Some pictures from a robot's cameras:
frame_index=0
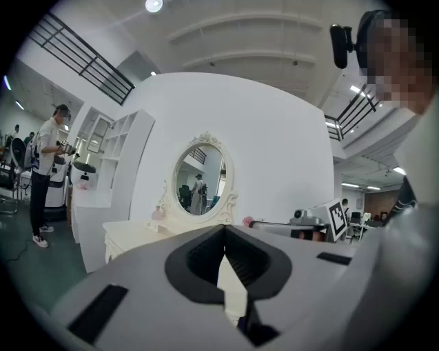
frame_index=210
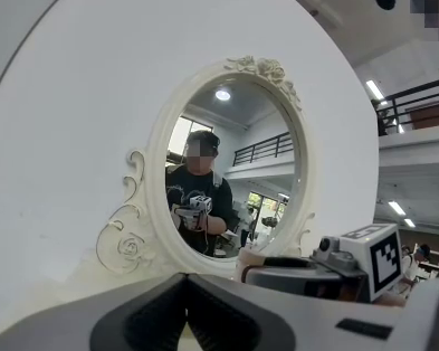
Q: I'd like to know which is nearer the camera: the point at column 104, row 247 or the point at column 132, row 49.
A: point at column 104, row 247
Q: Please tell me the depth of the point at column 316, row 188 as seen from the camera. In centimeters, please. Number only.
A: 60.5
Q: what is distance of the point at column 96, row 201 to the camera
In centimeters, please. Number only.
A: 34.2
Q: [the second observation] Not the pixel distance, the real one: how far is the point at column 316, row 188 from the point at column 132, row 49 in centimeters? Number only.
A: 76.2
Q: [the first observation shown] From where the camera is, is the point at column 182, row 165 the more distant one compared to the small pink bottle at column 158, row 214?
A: yes
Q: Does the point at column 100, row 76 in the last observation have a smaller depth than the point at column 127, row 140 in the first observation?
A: yes
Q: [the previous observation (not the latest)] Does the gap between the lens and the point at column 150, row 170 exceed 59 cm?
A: yes
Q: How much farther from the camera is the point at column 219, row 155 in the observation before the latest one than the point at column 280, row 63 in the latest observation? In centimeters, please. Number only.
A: 22.1
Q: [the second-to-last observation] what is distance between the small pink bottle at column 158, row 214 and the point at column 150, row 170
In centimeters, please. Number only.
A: 50.8
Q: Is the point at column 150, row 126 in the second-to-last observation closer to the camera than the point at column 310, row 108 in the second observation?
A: no
